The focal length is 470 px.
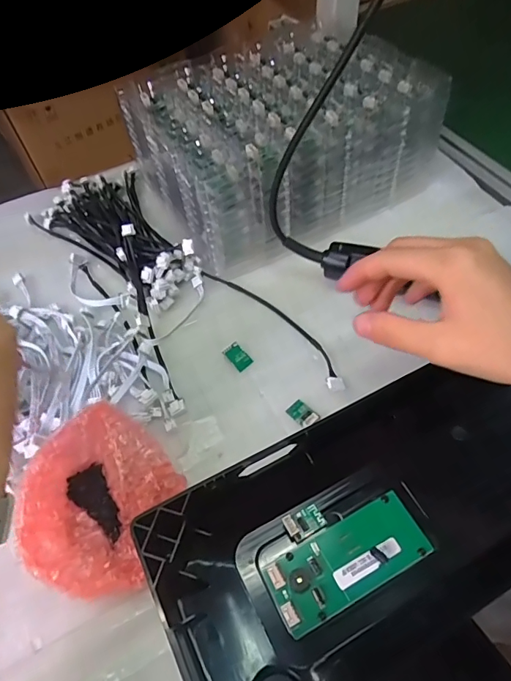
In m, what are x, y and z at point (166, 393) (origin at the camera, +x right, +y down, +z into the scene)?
(-0.075, 0.045, 0.396)

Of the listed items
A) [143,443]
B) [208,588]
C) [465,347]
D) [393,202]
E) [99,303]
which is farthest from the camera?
[393,202]

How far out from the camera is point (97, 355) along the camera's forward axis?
0.420m

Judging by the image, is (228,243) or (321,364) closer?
(321,364)

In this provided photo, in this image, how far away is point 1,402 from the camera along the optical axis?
9.56 inches

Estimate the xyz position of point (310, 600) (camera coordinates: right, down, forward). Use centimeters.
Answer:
(3.5, 16.8, 30.3)

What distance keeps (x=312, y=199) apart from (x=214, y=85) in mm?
162

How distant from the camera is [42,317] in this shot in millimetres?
457

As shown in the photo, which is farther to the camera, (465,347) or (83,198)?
(83,198)

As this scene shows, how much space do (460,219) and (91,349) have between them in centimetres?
41.7

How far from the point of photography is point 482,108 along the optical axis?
1269 mm

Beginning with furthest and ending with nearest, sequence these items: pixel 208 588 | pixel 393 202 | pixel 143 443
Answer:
1. pixel 393 202
2. pixel 143 443
3. pixel 208 588

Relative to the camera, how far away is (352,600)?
30.6 cm

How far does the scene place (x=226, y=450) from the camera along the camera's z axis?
378 millimetres

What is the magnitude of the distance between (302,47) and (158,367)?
1.341 ft

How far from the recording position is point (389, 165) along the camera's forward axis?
0.513 m

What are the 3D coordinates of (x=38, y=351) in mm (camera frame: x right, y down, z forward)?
(-191, 9, 414)

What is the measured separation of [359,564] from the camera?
0.317 m

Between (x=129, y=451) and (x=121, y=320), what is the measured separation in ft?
0.523

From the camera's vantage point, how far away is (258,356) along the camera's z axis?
1.395ft

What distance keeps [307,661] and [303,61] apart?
0.549 m

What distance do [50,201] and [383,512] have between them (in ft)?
1.620

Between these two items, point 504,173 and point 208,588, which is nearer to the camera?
point 208,588
